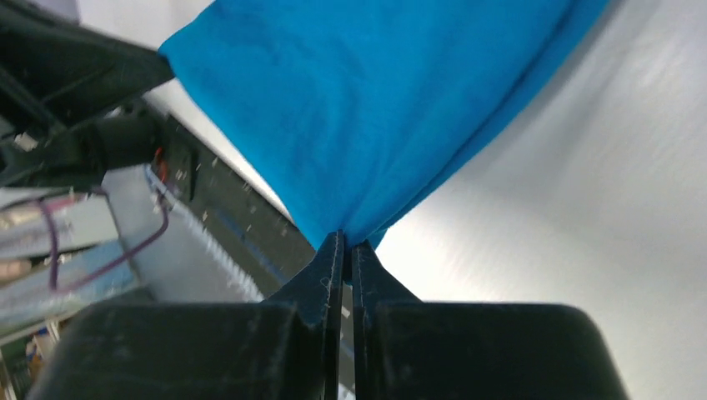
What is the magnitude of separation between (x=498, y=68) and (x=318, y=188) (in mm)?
89

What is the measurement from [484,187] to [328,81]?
0.310 ft

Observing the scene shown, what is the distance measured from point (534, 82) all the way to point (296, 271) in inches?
9.24

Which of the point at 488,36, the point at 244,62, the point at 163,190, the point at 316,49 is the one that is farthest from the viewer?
the point at 163,190

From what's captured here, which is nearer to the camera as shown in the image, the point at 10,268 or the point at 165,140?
the point at 165,140

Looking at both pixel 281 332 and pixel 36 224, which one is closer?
pixel 281 332

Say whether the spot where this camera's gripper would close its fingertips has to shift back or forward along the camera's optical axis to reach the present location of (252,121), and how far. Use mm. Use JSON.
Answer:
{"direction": "forward", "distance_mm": 50}

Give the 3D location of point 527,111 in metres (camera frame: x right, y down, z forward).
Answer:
(0.074, -0.039, 0.154)

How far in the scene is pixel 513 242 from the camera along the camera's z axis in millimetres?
174

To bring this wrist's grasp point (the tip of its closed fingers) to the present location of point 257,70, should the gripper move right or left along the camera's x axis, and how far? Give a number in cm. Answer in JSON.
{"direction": "left", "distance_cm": 5.4}

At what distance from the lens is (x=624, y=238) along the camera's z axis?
143mm

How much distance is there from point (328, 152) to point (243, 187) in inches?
7.32

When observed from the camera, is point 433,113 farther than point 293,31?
No

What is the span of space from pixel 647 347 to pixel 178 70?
11.64 inches

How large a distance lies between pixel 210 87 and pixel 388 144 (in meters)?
0.133

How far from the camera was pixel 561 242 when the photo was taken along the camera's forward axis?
0.159 m

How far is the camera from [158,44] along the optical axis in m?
0.374

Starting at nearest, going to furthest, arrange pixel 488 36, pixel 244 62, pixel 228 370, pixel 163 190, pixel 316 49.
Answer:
pixel 228 370 → pixel 488 36 → pixel 316 49 → pixel 244 62 → pixel 163 190

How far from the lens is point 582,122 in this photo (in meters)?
0.141

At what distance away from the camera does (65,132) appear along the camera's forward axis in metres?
0.242

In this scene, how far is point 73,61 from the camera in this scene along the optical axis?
0.226 m

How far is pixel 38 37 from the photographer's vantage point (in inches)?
8.37

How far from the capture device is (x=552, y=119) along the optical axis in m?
0.148

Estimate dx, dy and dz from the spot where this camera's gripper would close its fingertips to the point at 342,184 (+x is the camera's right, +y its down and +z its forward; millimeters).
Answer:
(-3, -24, 11)

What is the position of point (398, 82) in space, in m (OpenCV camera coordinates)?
(0.019, -0.052, 0.159)

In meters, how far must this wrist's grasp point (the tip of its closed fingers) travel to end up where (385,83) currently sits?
0.073

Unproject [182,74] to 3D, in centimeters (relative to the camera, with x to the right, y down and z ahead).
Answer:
(-11.5, -8.4, 23.7)
